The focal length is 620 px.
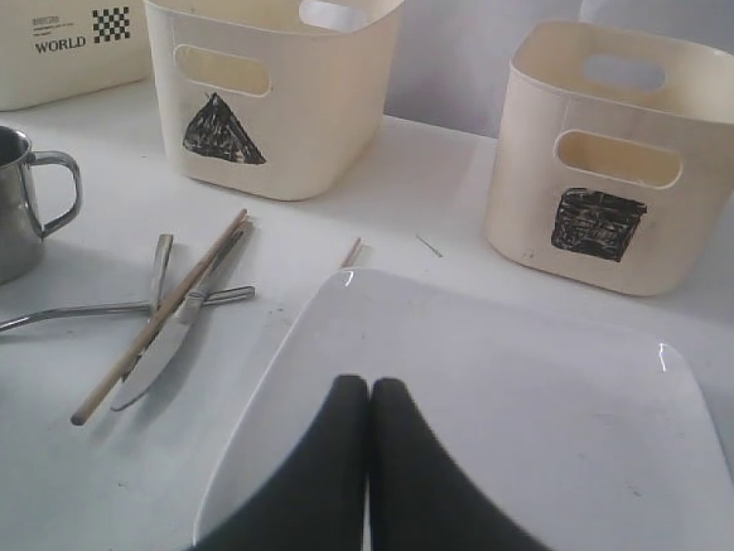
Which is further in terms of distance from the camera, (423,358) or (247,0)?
(247,0)

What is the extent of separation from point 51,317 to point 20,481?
0.391ft

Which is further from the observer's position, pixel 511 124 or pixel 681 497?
pixel 511 124

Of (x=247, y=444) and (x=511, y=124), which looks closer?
(x=247, y=444)

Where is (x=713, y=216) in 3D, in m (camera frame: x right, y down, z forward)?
(0.223, -0.038, 0.402)

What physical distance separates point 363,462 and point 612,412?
1.033 ft

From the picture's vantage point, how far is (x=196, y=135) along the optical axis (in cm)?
52.7

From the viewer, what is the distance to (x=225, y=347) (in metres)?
0.384

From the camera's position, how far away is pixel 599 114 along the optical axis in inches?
14.46

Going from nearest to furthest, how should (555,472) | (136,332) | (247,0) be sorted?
(555,472)
(136,332)
(247,0)

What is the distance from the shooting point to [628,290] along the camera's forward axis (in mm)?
467

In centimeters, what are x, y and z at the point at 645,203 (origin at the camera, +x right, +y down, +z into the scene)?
(18.2, -4.7, 40.7)

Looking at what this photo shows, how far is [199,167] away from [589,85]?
36.5 cm

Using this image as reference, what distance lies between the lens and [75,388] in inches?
13.61

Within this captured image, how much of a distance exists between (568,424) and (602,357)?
0.225 ft

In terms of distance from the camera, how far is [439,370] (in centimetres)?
38.3

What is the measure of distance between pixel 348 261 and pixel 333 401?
37.5cm

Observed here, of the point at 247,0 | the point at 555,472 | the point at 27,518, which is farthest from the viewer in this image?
the point at 247,0

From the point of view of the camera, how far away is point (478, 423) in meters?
0.351

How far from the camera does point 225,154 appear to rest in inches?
20.84

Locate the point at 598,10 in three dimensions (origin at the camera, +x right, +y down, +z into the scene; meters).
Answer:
(0.257, -0.295, 0.687)

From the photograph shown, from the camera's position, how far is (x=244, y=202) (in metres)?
0.543

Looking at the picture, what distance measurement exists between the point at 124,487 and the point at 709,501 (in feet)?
0.940
